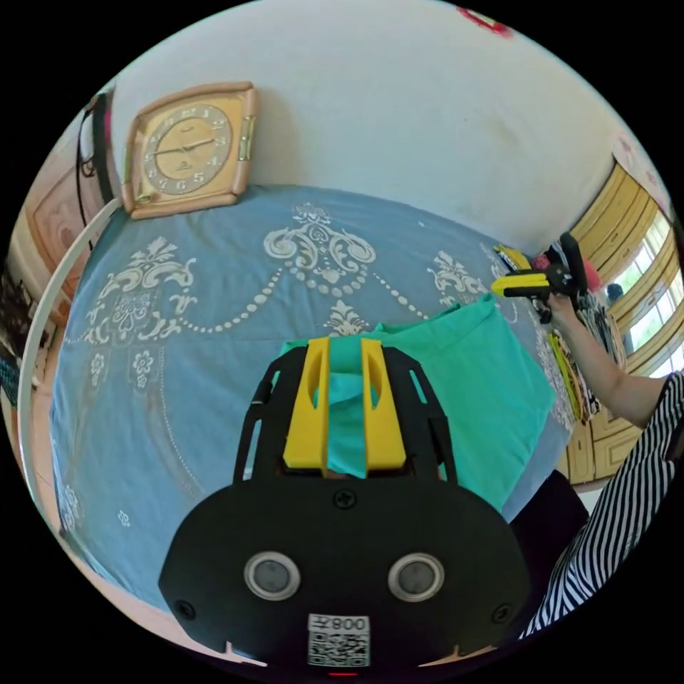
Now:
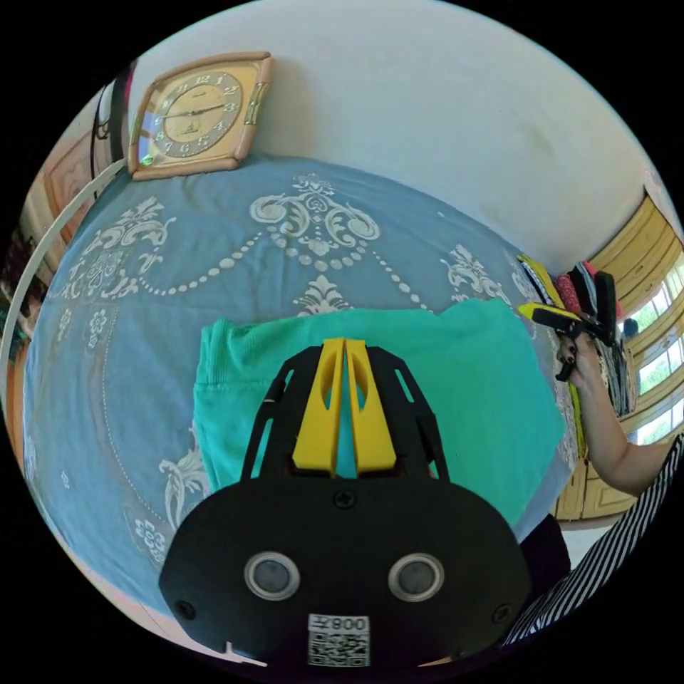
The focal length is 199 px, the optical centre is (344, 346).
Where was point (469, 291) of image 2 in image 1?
[453, 292]
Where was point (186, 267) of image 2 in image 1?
[223, 305]
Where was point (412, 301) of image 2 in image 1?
[410, 310]
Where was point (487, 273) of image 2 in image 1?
[468, 271]
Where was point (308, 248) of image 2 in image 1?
[322, 278]
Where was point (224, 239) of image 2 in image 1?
[251, 276]
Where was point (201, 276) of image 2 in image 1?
[242, 312]
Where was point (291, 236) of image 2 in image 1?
[306, 269]
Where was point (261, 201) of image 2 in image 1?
[271, 237]
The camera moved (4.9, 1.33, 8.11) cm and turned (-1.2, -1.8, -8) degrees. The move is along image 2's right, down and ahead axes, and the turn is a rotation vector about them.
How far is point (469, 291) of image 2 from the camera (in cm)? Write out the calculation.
In image 1: (453, 292)
Lens distortion: too large to triangulate
Estimated depth ≈ 39.9 cm
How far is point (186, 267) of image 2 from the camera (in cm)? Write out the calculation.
In image 1: (223, 305)
Lens distortion: too large to triangulate
Estimated depth ≈ 22.5 cm
